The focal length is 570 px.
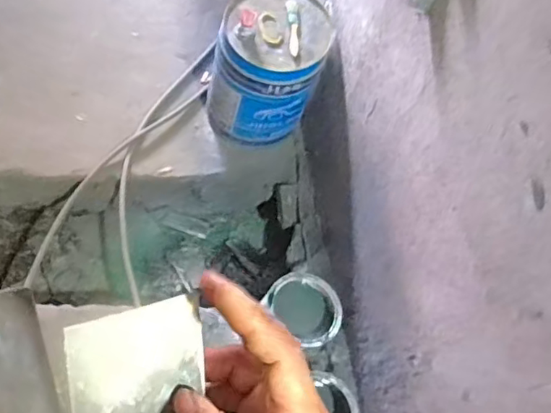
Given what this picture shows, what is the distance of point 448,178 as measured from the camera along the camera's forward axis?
3.417 feet

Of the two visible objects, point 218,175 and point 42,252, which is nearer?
point 42,252

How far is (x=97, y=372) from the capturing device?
289mm

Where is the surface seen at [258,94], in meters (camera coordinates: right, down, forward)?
(-0.057, -0.275, 1.453)

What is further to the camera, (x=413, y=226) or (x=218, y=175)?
(x=218, y=175)

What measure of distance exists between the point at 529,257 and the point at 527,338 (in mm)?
115

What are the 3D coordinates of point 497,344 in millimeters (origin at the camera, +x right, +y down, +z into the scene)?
(326, 215, 934)

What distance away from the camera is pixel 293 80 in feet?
4.639

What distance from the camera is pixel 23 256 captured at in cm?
156.5

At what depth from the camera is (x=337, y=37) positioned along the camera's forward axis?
150.2 centimetres

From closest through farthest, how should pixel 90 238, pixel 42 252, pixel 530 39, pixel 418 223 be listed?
pixel 530 39 < pixel 418 223 < pixel 42 252 < pixel 90 238

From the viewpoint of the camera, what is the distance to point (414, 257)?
1.158 meters

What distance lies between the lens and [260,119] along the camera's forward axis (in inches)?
59.91

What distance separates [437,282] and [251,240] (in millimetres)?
874

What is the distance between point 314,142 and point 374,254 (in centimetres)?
43.8

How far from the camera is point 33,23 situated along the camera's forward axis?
1748mm

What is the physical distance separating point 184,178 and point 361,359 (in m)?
0.678

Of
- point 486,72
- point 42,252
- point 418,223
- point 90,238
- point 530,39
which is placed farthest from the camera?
point 90,238

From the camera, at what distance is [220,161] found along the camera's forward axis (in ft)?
5.454

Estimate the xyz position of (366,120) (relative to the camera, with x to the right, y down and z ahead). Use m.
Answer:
(0.185, -0.184, 1.329)

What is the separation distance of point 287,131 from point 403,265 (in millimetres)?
625

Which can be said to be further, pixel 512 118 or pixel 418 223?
pixel 418 223

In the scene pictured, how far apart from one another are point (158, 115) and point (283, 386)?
1.470m
